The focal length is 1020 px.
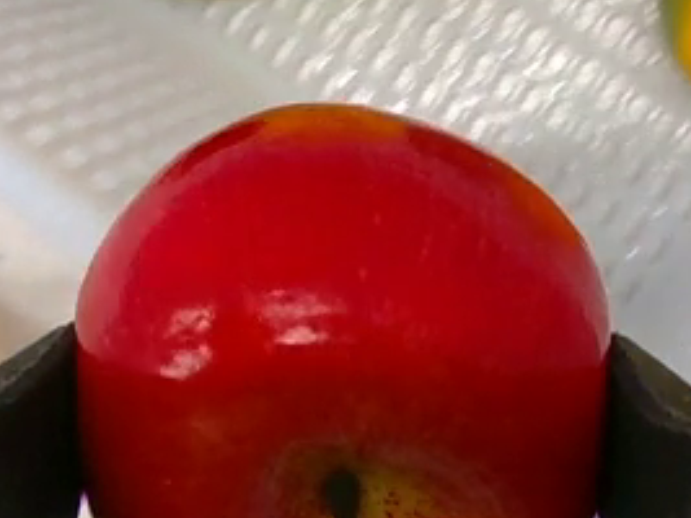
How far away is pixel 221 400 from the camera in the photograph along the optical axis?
0.115 m

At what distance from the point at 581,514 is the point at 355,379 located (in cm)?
3.9

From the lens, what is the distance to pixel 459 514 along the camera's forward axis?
0.119m

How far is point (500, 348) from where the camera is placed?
11.6cm

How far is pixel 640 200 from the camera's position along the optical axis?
1.012 ft

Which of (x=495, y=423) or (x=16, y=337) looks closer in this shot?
(x=495, y=423)

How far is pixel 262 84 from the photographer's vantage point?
33.7 centimetres

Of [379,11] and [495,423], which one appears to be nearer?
[495,423]

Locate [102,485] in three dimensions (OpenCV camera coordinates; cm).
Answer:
(-3.1, 2.9, 13.1)

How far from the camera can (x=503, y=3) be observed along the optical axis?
312 mm

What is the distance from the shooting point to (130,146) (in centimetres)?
27.7

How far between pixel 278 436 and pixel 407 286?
0.022 m

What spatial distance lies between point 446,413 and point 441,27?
224 millimetres

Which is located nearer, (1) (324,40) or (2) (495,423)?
(2) (495,423)

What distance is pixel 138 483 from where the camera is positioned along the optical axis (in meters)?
0.124

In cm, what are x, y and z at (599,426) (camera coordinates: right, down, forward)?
(3.3, 2.2, 13.0)

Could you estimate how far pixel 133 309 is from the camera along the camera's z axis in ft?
0.398

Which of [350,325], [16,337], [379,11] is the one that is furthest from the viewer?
[16,337]

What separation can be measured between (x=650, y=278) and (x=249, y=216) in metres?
0.219

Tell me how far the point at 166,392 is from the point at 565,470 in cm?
4.9

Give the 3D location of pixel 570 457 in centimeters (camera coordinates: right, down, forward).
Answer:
(2.8, 2.4, 12.4)

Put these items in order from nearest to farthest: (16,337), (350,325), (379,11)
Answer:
1. (350,325)
2. (379,11)
3. (16,337)
